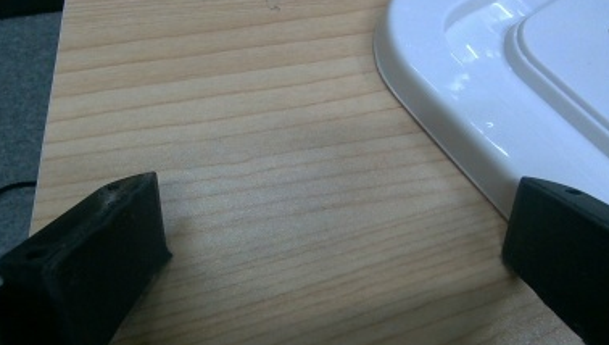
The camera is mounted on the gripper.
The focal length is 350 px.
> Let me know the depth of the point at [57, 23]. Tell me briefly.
98.1 cm from the camera.
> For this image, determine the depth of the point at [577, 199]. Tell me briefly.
Estimated at 6.7 cm.
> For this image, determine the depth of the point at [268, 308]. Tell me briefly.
That's 9.3 cm.
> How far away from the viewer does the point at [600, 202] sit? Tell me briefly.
I'd estimate 6.6 cm.
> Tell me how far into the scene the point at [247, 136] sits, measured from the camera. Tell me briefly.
It's roughly 11.5 cm from the lens.
